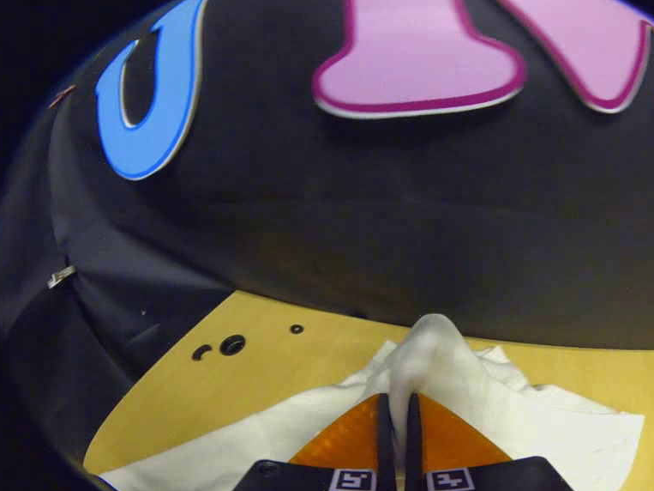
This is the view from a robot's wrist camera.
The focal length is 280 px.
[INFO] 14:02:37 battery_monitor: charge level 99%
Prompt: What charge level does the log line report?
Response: The log line reports a charge level of 99%.

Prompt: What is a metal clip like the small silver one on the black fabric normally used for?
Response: It is normally used to hold fabric or other things in place.

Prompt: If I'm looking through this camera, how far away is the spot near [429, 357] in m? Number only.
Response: 0.143

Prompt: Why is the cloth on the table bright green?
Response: It isn't green; the cloth is white.

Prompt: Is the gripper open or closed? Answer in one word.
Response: Closed

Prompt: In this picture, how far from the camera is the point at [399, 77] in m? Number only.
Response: 0.131

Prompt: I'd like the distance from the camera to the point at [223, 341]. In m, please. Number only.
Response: 0.462

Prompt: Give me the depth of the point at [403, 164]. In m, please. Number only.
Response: 0.185

